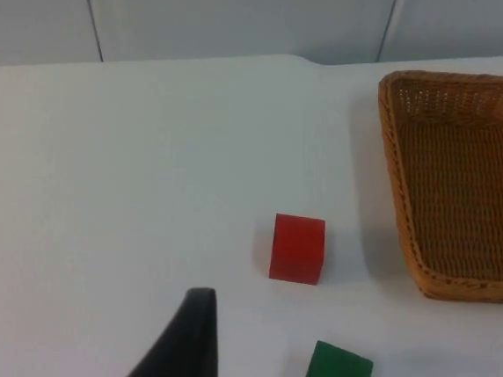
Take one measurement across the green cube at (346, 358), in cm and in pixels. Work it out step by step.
Actual size ≈ 4.6 cm
Edge pixels: (311, 358), (367, 358)
Size in pixels = 367 - 311 = 56 px
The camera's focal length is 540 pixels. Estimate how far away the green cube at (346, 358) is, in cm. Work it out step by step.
Depth = focal length × actual size / size in pixels = 540 × 4.6 / 56 = 44.4 cm
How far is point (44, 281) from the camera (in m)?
0.540
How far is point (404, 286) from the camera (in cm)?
54.7
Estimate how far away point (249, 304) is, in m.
0.530
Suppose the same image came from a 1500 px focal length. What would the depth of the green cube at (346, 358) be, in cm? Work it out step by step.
Depth = focal length × actual size / size in pixels = 1500 × 4.6 / 56 = 123.2 cm
